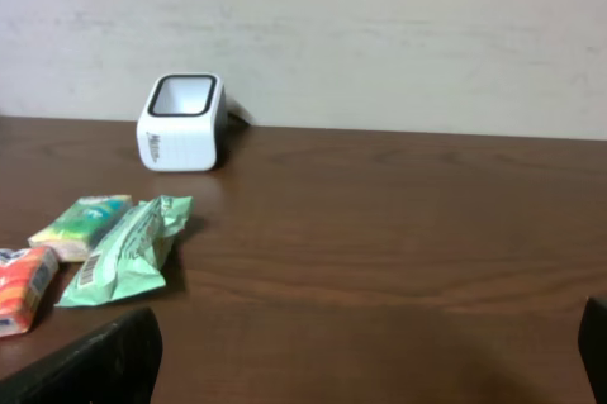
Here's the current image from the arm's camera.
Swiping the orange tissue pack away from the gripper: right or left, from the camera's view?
left
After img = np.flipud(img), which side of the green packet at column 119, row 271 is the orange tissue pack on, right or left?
left
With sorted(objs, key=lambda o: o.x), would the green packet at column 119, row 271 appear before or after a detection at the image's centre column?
before
